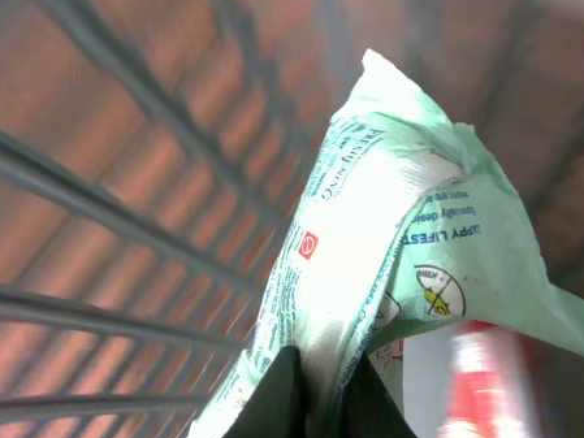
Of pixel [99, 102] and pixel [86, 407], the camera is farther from pixel [86, 407].
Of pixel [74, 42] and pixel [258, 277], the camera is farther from pixel [258, 277].
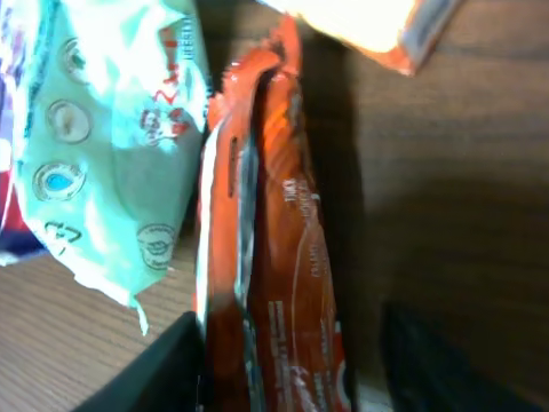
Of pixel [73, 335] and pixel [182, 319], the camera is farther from pixel [73, 335].
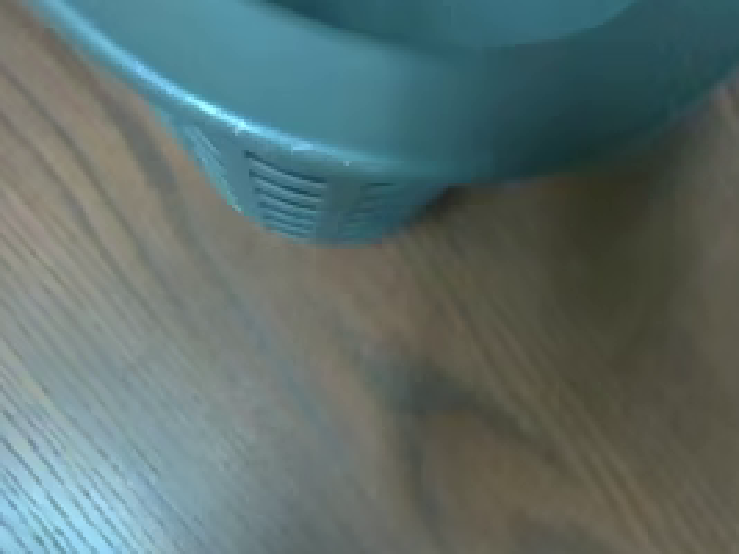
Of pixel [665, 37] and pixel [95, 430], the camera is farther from pixel [95, 430].
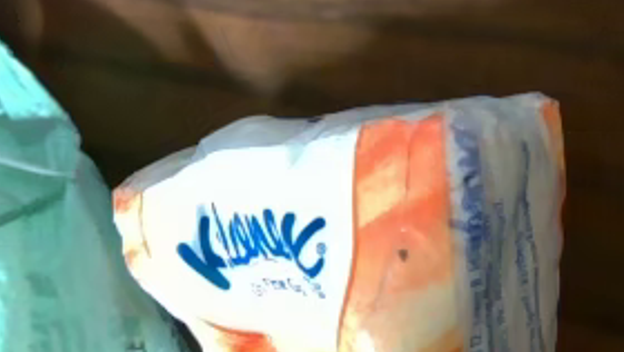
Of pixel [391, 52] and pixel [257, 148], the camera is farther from pixel [391, 52].
